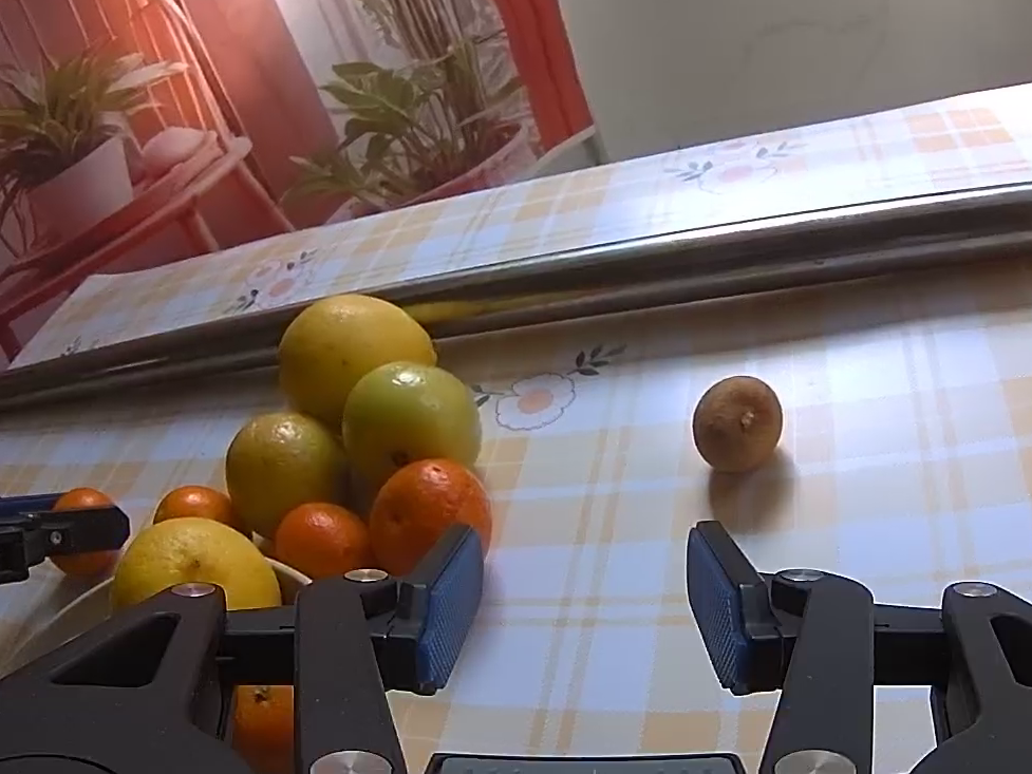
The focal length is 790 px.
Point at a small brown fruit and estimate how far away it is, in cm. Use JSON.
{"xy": [735, 425], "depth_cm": 22.4}
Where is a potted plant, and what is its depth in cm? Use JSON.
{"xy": [49, 148], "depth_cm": 77.8}
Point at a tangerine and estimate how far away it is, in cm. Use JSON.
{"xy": [430, 495], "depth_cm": 22.3}
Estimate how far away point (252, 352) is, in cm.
36.4
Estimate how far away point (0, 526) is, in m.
0.216
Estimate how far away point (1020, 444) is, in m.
0.207
